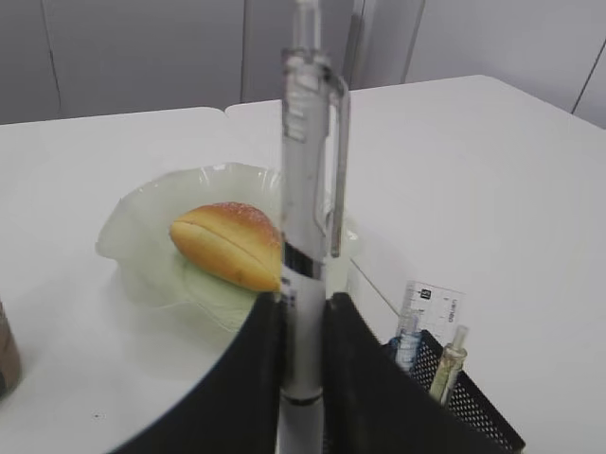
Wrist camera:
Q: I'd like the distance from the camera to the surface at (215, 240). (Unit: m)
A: Approximately 0.388 m.
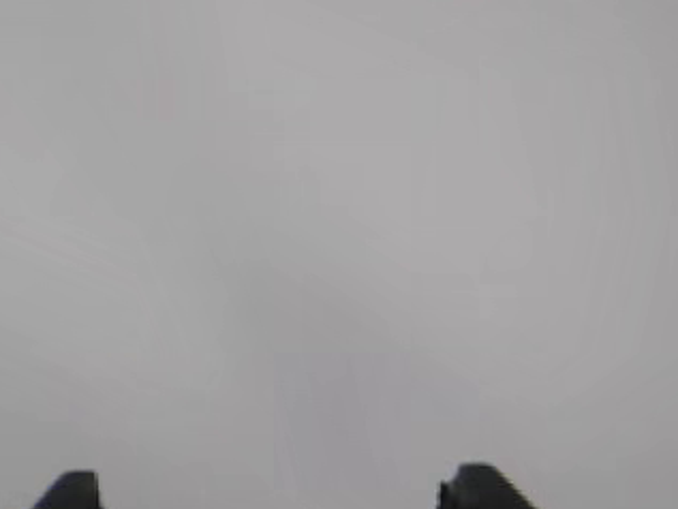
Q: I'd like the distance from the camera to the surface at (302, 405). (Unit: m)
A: Approximately 0.341 m.
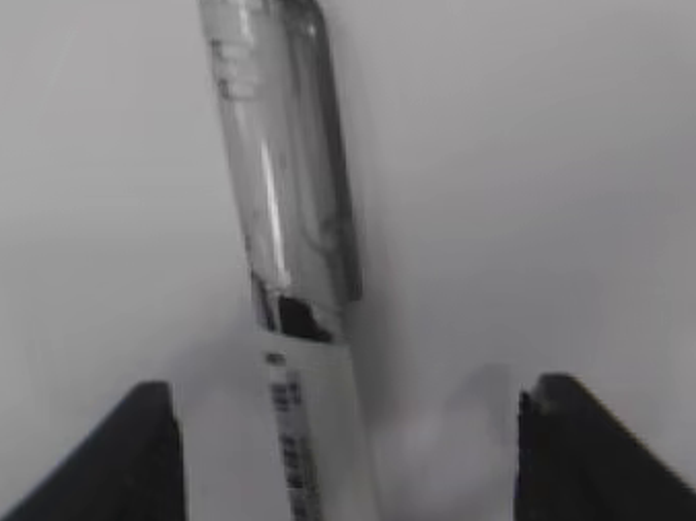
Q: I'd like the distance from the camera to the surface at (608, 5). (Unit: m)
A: Approximately 0.134 m.
